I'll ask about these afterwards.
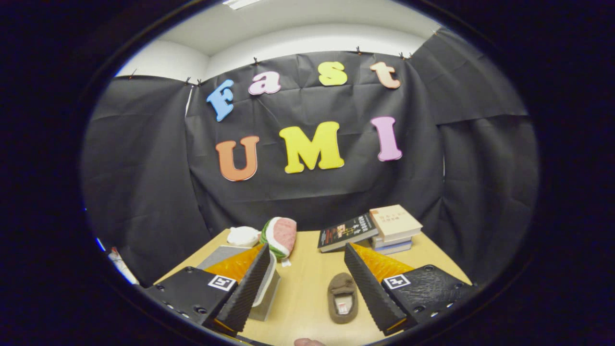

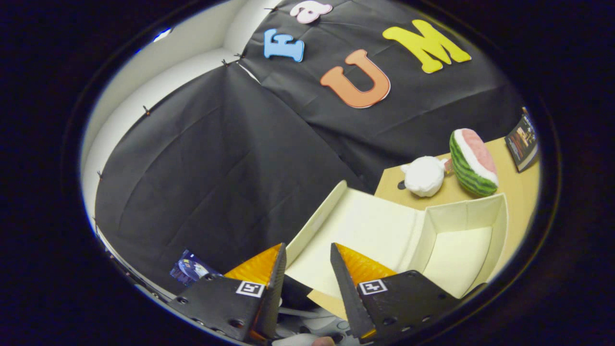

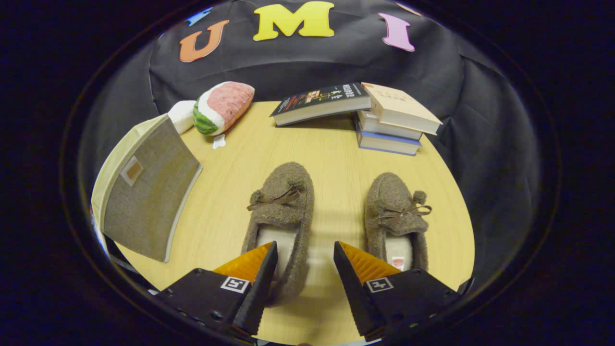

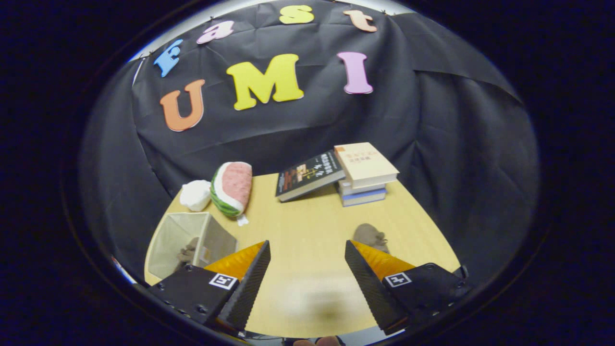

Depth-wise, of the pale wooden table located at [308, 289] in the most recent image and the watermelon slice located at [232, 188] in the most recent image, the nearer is the pale wooden table.
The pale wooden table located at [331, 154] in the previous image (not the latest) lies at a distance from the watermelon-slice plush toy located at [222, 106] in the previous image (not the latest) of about 0.338 m.
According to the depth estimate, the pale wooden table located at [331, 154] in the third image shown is 0.341 m from the camera.
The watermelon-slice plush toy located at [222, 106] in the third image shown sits 0.337 m from the camera.
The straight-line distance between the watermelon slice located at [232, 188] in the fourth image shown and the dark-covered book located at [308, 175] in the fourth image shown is 0.284 m.
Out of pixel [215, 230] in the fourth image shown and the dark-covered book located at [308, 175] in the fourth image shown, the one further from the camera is the dark-covered book located at [308, 175] in the fourth image shown.
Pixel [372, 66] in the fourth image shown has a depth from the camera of 0.602 m.
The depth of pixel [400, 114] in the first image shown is 0.819 m.
